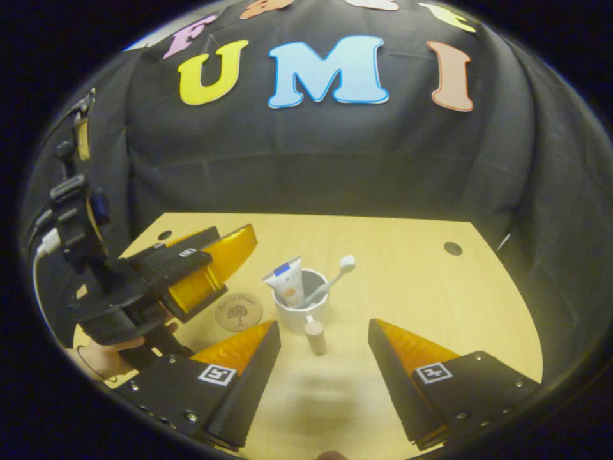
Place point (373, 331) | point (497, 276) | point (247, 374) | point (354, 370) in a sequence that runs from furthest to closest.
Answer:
point (497, 276), point (354, 370), point (373, 331), point (247, 374)

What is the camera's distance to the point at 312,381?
20.8 centimetres

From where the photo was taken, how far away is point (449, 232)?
463mm

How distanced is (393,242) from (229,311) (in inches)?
15.26

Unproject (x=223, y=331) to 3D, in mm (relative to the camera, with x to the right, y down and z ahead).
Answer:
(-140, 185, 279)

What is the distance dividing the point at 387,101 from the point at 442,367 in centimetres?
62.9

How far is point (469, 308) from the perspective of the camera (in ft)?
0.861

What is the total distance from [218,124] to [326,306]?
73.1cm

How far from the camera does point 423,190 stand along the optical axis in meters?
0.546

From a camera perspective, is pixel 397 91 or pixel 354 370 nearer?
pixel 354 370

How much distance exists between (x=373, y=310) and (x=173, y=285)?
29.6 centimetres

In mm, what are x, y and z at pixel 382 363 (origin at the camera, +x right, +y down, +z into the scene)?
(45, 96, 97)

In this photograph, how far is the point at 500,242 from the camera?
0.519 m

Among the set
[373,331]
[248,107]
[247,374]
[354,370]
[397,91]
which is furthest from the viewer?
[248,107]

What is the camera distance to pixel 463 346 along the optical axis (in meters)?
0.203

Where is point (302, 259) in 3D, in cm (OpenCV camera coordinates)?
(-0.8, 6.9, 42.7)

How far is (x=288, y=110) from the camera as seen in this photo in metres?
0.528

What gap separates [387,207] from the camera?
2.003ft

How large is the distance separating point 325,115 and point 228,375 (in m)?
0.638

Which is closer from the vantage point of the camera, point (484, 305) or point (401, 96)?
point (484, 305)

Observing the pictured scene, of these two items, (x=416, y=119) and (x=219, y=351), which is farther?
(x=416, y=119)

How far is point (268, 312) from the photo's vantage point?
1.031 ft

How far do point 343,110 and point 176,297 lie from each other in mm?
605
